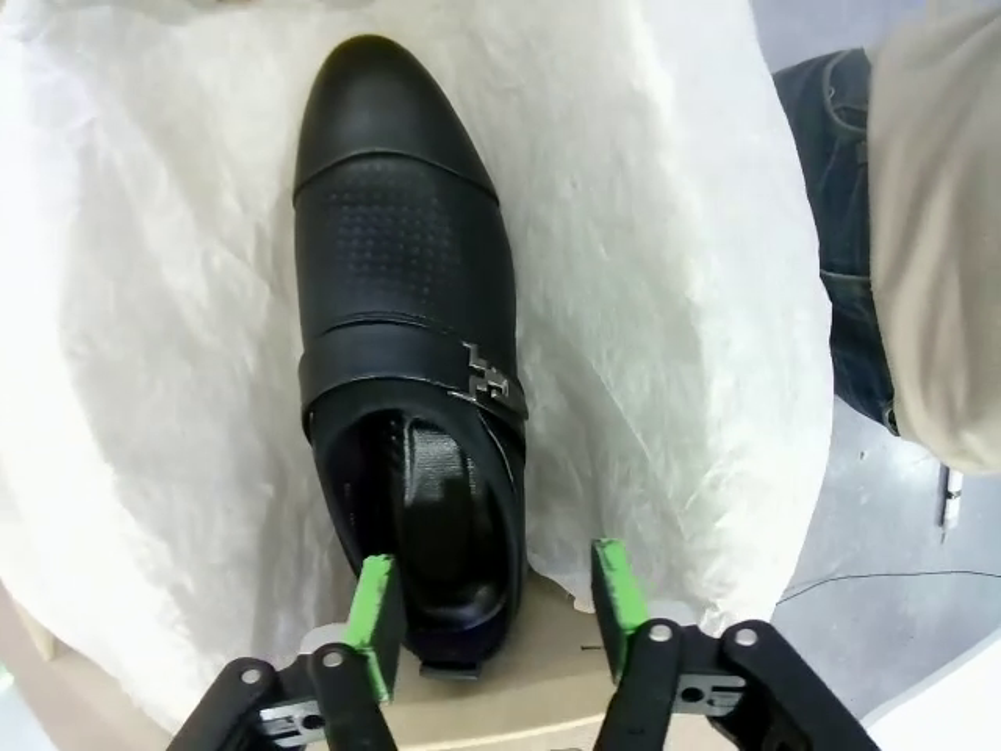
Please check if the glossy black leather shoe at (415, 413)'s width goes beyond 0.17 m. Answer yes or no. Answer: no
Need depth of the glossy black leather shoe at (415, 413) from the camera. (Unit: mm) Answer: The camera is 181 mm from the glossy black leather shoe at (415, 413).
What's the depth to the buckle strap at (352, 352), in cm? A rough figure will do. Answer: 18 cm or so.
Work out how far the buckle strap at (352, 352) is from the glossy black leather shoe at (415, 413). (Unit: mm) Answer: 29 mm
